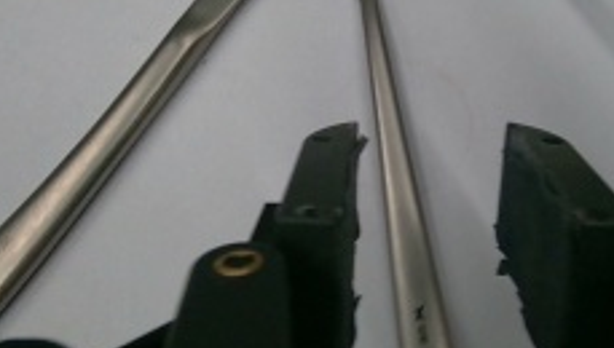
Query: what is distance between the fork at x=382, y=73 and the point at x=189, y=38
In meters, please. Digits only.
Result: 0.057
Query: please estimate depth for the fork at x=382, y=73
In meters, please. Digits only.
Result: 0.160
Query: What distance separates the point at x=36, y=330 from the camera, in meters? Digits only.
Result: 0.156
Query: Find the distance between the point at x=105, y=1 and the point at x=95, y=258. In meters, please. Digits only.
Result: 0.077
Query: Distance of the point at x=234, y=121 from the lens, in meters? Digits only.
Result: 0.163
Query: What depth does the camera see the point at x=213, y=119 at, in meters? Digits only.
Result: 0.164
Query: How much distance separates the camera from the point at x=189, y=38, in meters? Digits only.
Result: 0.170
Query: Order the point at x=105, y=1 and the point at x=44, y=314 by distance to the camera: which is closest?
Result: point at x=44, y=314
